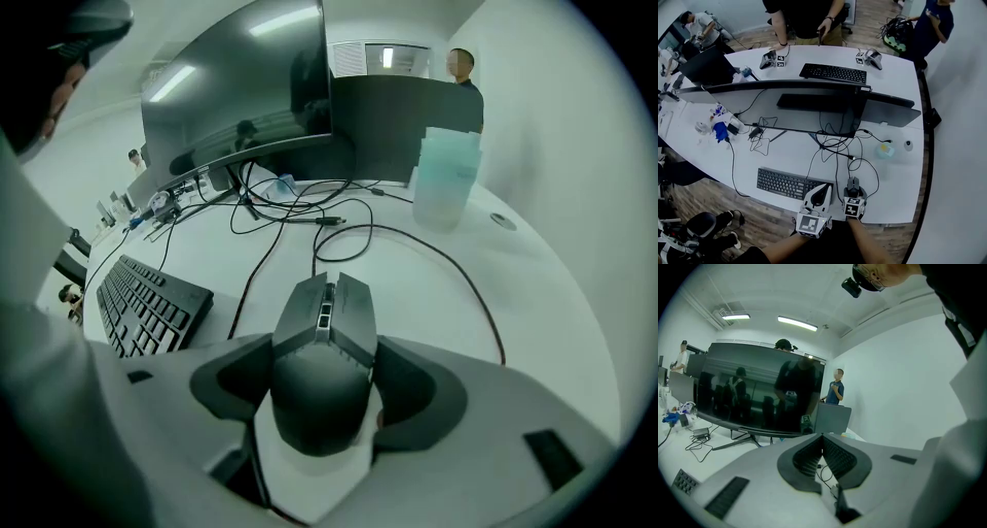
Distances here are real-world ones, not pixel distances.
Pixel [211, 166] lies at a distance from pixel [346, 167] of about 316mm.
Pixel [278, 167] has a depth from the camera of 364mm.
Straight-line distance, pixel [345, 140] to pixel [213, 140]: 291mm.
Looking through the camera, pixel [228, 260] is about 208mm away.
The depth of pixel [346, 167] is 333mm.
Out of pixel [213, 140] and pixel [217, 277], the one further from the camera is pixel [213, 140].
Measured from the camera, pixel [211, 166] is 270mm away.
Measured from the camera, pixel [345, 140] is 291mm away.
